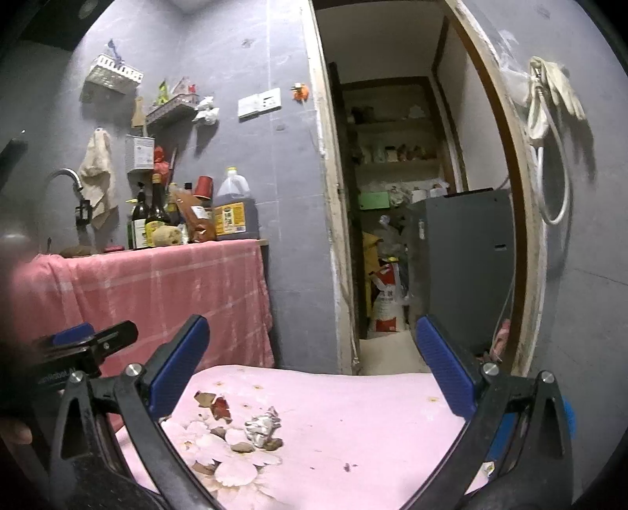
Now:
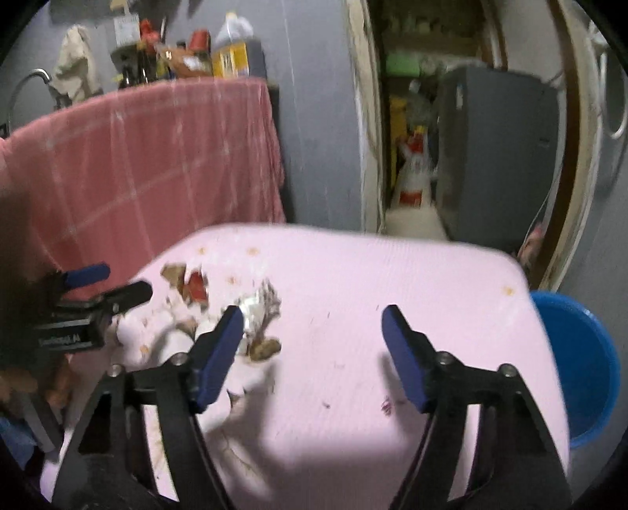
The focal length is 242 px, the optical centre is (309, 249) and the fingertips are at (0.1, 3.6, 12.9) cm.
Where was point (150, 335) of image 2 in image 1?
[192, 435]
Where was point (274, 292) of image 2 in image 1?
[277, 414]
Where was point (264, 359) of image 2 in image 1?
[274, 449]
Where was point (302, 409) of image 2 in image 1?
[298, 470]
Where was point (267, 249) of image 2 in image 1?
[267, 385]
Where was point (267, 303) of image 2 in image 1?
[273, 420]
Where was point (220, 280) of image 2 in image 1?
[236, 404]
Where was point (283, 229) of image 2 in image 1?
[276, 371]
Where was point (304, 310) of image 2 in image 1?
[295, 423]
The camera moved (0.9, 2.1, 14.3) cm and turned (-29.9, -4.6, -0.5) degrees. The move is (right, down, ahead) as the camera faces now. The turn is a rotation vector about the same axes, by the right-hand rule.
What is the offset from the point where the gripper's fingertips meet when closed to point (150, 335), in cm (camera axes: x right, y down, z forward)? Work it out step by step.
In image 1: (192, 435)
Lens distortion: too large to triangulate
Depth: about 17.0 cm
Right of the camera: about -14.0 cm
Down from the camera: about 7.6 cm
From the fingertips = (right, down, depth) - fingertips = (-14.0, 7.6, 17.0) - (0.1, 3.6, 12.9) = (-14.1, 4.0, 4.1) cm
Would the fingertips close on that exact spot? no
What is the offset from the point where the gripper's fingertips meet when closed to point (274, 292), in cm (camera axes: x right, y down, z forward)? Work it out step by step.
In image 1: (277, 414)
Lens distortion: too large to triangulate
Depth: about 20.3 cm
Right of the camera = (x - centre x) * depth / focal length = (274 - 309) * 20.3 / 242 = -2.9 cm
Down from the camera = (y - centre y) * depth / focal length = (292 - 249) * 20.3 / 242 = 3.6 cm
From the fingertips = (right, down, depth) - fingertips = (-2.9, 3.6, 20.3) - (0.1, 3.6, 12.9) = (-3.0, 0.0, 7.4) cm
Would the fingertips close on that exact spot? no
